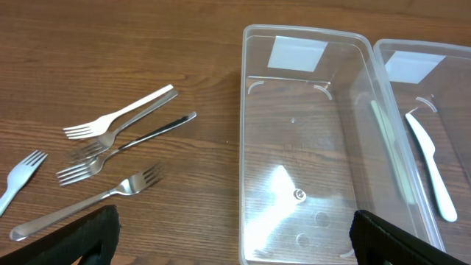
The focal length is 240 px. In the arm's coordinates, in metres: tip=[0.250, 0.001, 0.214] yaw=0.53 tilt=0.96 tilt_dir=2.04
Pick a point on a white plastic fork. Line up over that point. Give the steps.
White plastic fork: at (92, 129)
Going straight down, the gripper lands at: (218, 248)
Offset right in the image ~ -0.190 m
Offset up in the image ~ 0.153 m
Image right, in the arm's axes = (cos(yaw), sin(yaw)) = (cos(0.53), sin(0.53)) = (0.863, 0.506)
Image up, in the arm's axes = (-sin(yaw), cos(yaw)) = (-0.506, 0.863)
Move = offset right * image right + offset up * image up = -0.190 * (0.863, 0.506) + 0.153 * (-0.506, 0.863) = (-0.241, 0.036) m
Goal = tip + move = (0.250, 0.001) + (-0.241, 0.036) = (0.009, 0.037) m
Length of the move = sqrt((-0.241)**2 + 0.036**2) = 0.244 m
Lined up already (within 0.02 m)? 0.244 >= 0.02, so no
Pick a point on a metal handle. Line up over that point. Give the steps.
Metal handle: at (26, 229)
Going straight down, the gripper lands at: (218, 248)
Offset right in the image ~ -0.228 m
Offset up in the image ~ 0.016 m
Image right, in the arm's axes = (cos(yaw), sin(yaw)) = (cos(0.53), sin(0.53)) = (0.863, 0.506)
Image up, in the arm's axes = (-sin(yaw), cos(yaw)) = (-0.506, 0.863)
Move = offset right * image right + offset up * image up = -0.228 * (0.863, 0.506) + 0.016 * (-0.506, 0.863) = (-0.205, -0.102) m
Goal = tip + move = (0.250, 0.001) + (-0.205, -0.102) = (0.045, -0.101) m
Length of the move = sqrt((-0.205)**2 + (-0.102)**2) = 0.229 m
Lined up already (within 0.02 m)? 0.229 >= 0.02, so no
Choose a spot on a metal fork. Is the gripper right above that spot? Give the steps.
Metal fork: at (81, 171)
Going straight down, the gripper lands at: (218, 248)
Offset right in the image ~ -0.188 m
Offset up in the image ~ 0.089 m
Image right, in the arm's axes = (cos(yaw), sin(yaw)) = (cos(0.53), sin(0.53)) = (0.863, 0.506)
Image up, in the arm's axes = (-sin(yaw), cos(yaw)) = (-0.506, 0.863)
Move = offset right * image right + offset up * image up = -0.188 * (0.863, 0.506) + 0.089 * (-0.506, 0.863) = (-0.207, -0.018) m
Goal = tip + move = (0.250, 0.001) + (-0.207, -0.018) = (0.043, -0.017) m
Length of the move = sqrt((-0.207)**2 + (-0.018)**2) = 0.208 m
Lined up (within 0.02 m)? 0.208 >= 0.02, so no
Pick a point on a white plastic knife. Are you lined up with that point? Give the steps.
White plastic knife: at (447, 210)
Going straight down, the gripper lands at: (218, 248)
Offset right in the image ~ 0.314 m
Offset up in the image ~ 0.049 m
Image right, in the arm's axes = (cos(yaw), sin(yaw)) = (cos(0.53), sin(0.53)) = (0.863, 0.506)
Image up, in the arm's axes = (-sin(yaw), cos(yaw)) = (-0.506, 0.863)
Move = offset right * image right + offset up * image up = 0.314 * (0.863, 0.506) + 0.049 * (-0.506, 0.863) = (0.246, 0.201) m
Goal = tip + move = (0.250, 0.001) + (0.246, 0.201) = (0.496, 0.202) m
Length of the move = sqrt(0.246**2 + 0.201**2) = 0.318 m
Lined up (within 0.02 m)? 0.318 >= 0.02, so no
